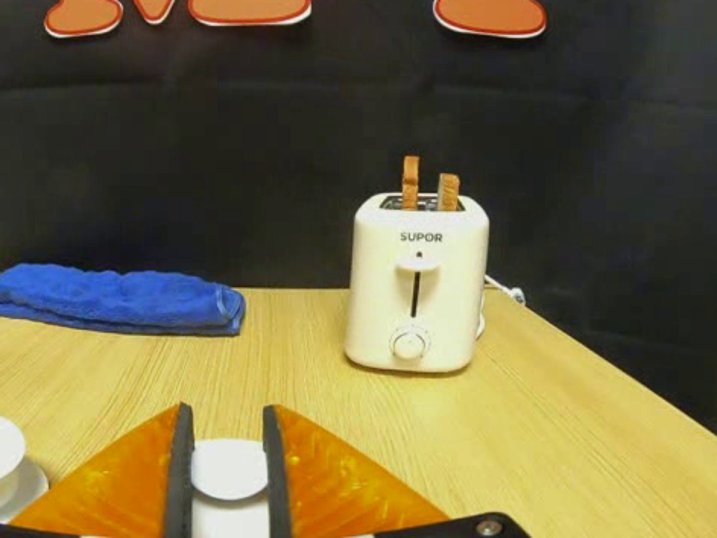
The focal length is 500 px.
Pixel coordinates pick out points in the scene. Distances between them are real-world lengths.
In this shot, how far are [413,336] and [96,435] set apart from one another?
27.5cm

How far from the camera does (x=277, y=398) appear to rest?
0.410 m

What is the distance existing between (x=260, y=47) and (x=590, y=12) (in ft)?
1.442

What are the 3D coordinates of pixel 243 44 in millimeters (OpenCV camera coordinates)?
(-131, -314, 531)

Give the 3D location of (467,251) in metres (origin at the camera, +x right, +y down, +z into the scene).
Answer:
(0.092, -0.014, 0.403)

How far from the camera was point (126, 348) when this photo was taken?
47.8cm

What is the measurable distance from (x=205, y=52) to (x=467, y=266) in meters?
0.432

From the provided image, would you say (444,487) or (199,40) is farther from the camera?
(199,40)

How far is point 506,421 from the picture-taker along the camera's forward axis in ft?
1.205

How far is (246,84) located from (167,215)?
23.0 centimetres

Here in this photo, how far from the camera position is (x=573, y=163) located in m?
0.582

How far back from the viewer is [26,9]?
47.8 cm

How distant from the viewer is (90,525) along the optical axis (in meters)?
0.082

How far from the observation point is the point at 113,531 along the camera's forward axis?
82 mm

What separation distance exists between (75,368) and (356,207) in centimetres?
40.4

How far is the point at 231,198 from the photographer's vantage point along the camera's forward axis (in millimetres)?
617

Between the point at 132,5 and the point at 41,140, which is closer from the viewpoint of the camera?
the point at 132,5

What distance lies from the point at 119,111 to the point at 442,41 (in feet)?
1.434

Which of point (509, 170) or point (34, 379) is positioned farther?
point (509, 170)

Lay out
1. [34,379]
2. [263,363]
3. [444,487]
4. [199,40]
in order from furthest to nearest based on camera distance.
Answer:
[199,40], [263,363], [34,379], [444,487]

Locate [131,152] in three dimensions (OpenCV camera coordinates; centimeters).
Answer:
(-30.1, -17.4, 58.0)

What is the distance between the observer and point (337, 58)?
1.774ft

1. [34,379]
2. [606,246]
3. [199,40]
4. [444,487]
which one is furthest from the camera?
[606,246]
